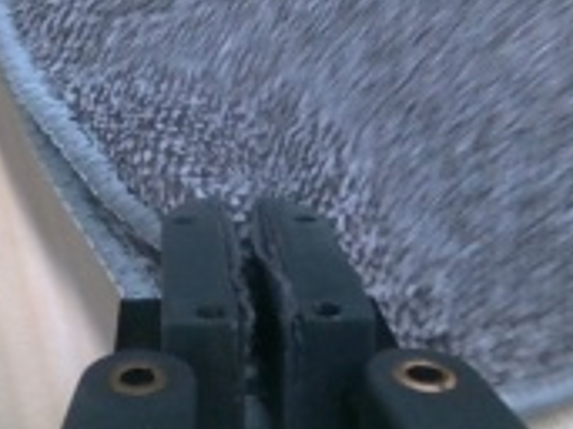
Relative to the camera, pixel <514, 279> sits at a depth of 117 mm.
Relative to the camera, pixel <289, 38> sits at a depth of 161 mm.
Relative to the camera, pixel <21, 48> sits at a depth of 157 mm.
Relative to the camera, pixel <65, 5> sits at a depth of 161 mm.
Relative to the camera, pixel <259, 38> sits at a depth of 160 mm.
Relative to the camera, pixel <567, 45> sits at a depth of 161 mm.
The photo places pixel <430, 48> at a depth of 160 mm.
